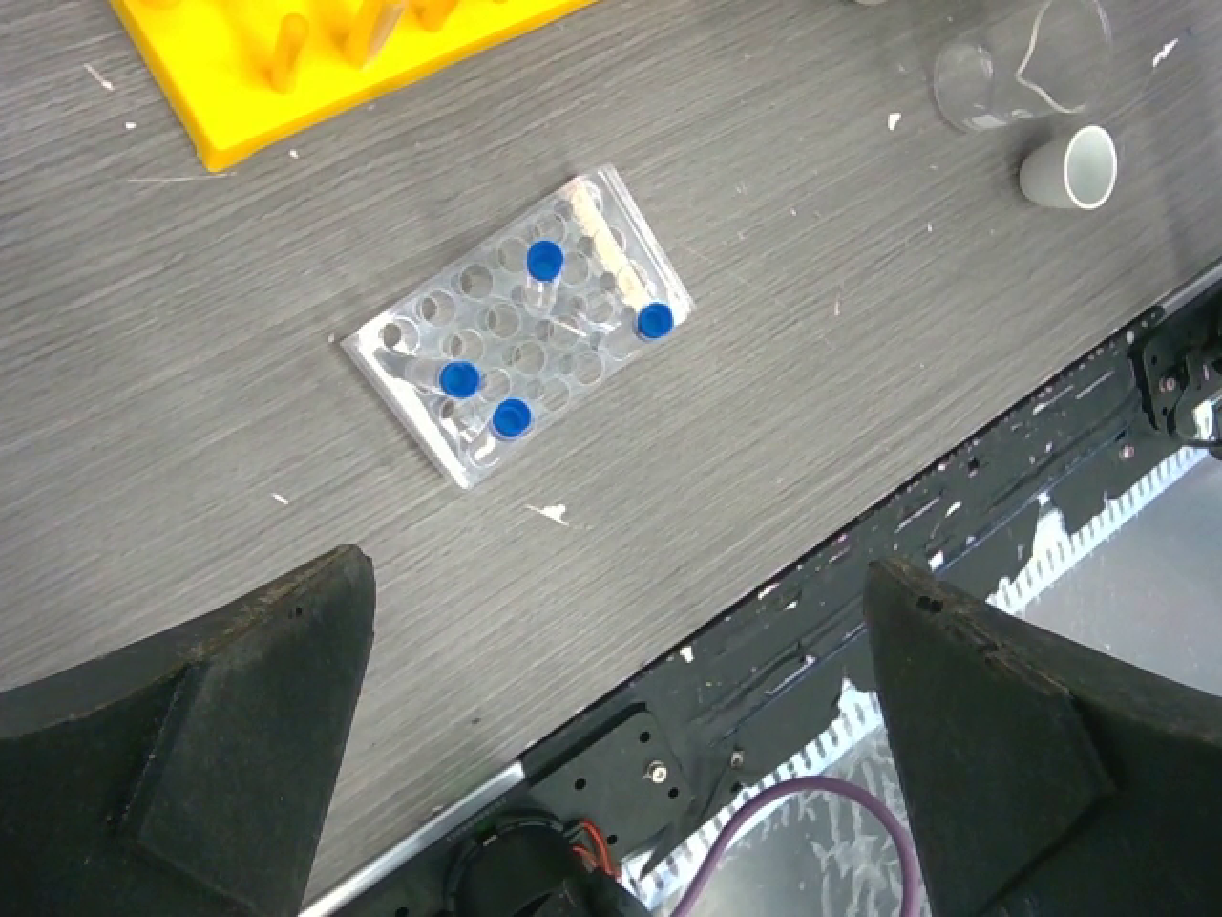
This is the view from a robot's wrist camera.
For a grab at the centre of this view, which way should the robot correct to get the yellow rack at (231,106), left or right? Answer: Left
Turning the picture 90 degrees anticlockwise into portrait, which half would hold the white cup, the bottom or top? Answer: Top
If this image were split down the middle into two tiles, which tile would hold the white cup, right or left? Answer: Right
